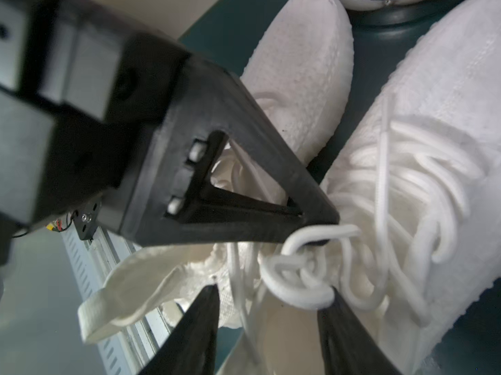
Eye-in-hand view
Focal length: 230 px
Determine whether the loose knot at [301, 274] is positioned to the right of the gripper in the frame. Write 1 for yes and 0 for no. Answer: 1
